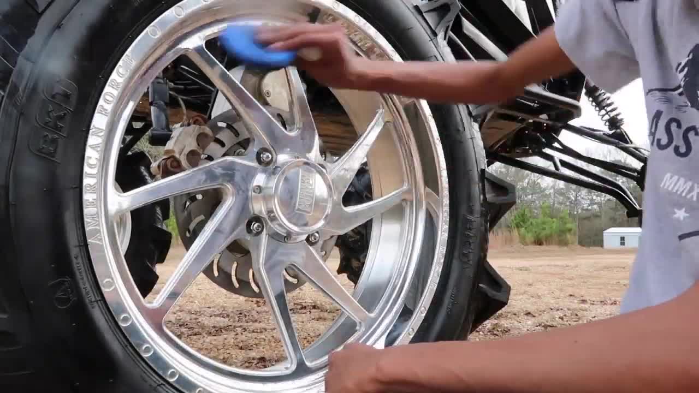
Prompt: How far back from the lens is the wheel center cap at (301,197), in metres? No need to be exact. Use a full sentence.
Response: From the viewpoint of this photo, the wheel center cap at (301,197) is 1.5m away.

Prompt: How far back from the lens is the brake rotor at (207,203), in metres? No need to be exact. Use a full sentence.
Response: From the viewpoint of this photo, the brake rotor at (207,203) is 1.6m away.

Prompt: How far back from the lens is point (283,149), in metres? No need to be exact. Use a full sentence.
Response: From the viewpoint of this photo, point (283,149) is 1.5m away.

Prompt: How far back from the lens is point (649,35), in metres? No need to be exact. Use a full sentence.
Response: From the viewpoint of this photo, point (649,35) is 1.1m away.

Prompt: How far back from the lens is point (473,178), in metres? No need to be exact. Use a full sentence.
Response: From the viewpoint of this photo, point (473,178) is 1.6m away.

